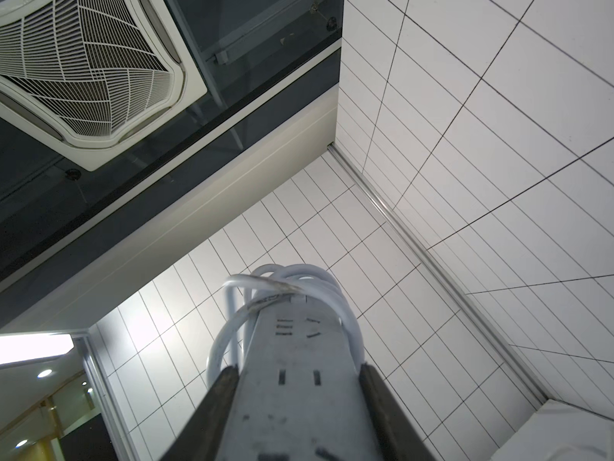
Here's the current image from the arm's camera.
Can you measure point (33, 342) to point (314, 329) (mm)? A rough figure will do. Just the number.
895
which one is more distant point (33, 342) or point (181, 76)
point (181, 76)
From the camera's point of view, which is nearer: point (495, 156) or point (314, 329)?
point (314, 329)
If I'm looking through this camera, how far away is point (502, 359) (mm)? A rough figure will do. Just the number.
757
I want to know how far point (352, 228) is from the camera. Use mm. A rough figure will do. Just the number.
881
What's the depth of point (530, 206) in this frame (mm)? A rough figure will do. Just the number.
442
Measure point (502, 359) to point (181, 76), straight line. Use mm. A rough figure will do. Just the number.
1924
